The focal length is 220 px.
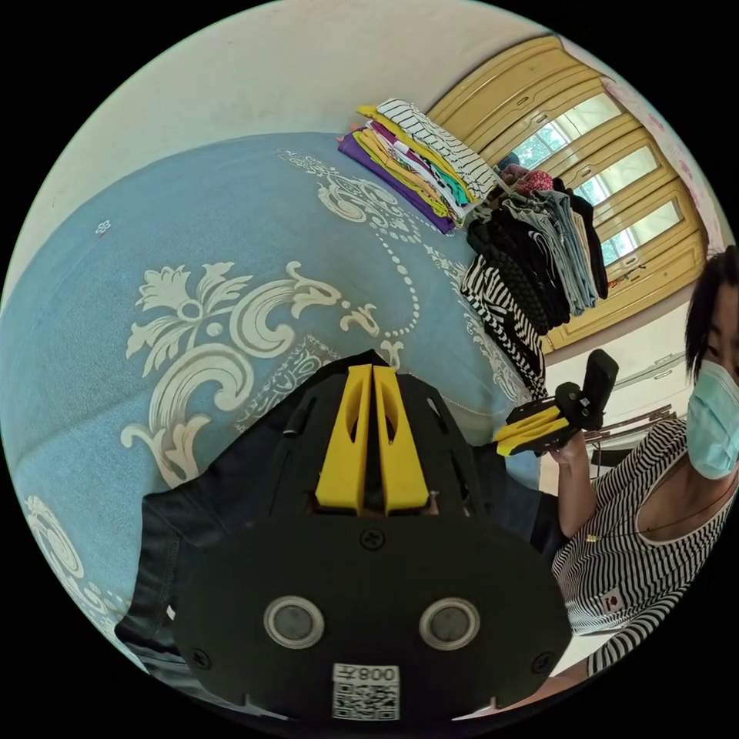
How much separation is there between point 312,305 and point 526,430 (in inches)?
10.94

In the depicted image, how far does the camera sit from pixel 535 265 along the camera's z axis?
1.476 feet

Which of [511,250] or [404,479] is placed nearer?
[404,479]

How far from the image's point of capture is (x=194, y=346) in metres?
0.133

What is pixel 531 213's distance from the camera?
1.232 feet

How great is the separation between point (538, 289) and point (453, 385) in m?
0.504

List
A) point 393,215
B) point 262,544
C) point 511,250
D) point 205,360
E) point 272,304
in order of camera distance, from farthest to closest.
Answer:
point 511,250 → point 393,215 → point 272,304 → point 205,360 → point 262,544

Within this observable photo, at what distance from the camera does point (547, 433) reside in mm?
188

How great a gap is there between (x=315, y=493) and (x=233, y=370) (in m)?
0.131

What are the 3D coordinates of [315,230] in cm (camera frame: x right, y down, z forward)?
(-7.3, -18.4, 23.5)

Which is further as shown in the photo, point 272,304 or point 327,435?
point 272,304

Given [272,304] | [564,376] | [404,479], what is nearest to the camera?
[404,479]

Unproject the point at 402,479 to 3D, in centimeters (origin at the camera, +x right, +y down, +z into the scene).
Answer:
(1.0, 3.4, 6.6)

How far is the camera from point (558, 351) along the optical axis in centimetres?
131.1

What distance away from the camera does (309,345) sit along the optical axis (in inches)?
7.47

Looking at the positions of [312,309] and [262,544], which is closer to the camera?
[262,544]

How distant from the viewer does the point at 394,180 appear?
391 millimetres

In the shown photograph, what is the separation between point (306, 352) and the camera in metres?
0.187

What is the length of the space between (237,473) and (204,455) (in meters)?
0.030

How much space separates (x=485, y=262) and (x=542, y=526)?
628mm

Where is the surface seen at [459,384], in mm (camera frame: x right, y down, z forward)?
(118, 13, 283)

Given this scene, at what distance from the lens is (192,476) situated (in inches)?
4.30

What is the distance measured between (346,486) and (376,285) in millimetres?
245
